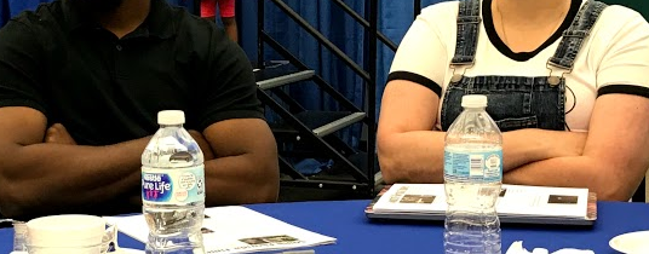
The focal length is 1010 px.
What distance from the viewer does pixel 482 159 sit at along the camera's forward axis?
59.8 inches

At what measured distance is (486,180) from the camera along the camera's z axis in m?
1.52

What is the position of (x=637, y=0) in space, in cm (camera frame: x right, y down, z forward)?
(187, -77, 627)

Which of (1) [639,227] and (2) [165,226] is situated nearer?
(2) [165,226]

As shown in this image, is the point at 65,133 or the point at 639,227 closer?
the point at 639,227

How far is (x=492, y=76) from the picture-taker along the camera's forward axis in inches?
90.5

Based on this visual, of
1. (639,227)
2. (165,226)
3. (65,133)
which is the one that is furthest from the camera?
(65,133)

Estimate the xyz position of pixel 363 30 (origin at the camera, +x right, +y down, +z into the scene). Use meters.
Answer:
(0.20, -0.51, 5.36)

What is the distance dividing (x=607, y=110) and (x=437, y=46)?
0.41 meters

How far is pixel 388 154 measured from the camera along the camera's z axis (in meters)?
2.18

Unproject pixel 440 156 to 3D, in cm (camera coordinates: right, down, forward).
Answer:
(23, 6, 209)

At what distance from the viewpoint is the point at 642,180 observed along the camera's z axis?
2391 millimetres

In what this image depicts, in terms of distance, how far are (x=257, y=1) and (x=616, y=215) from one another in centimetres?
362

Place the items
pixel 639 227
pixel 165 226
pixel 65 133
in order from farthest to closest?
pixel 65 133 > pixel 639 227 > pixel 165 226

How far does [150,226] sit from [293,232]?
0.32 metres

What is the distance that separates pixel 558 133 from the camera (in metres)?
2.13

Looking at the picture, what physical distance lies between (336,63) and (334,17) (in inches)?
9.7

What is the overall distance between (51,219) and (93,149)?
2.79 feet

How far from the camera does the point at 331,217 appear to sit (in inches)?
68.3

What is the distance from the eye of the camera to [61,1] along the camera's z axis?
7.80ft

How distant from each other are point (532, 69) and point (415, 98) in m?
0.26

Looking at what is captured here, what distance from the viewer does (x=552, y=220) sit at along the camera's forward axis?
5.40 feet
